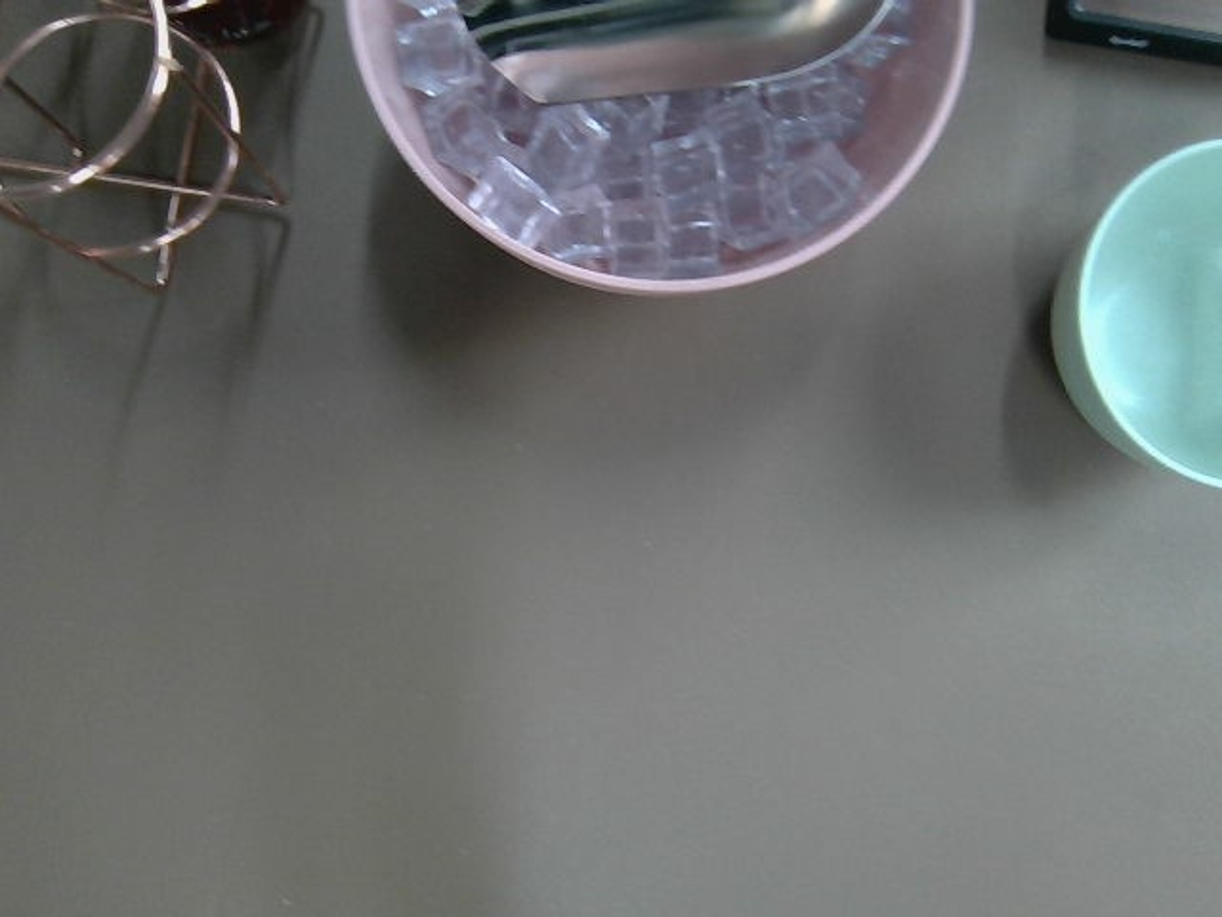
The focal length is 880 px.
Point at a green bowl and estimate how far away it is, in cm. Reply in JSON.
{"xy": [1138, 291], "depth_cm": 37.9}
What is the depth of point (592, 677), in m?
0.361
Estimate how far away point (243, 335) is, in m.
0.358
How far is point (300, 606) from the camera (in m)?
0.354
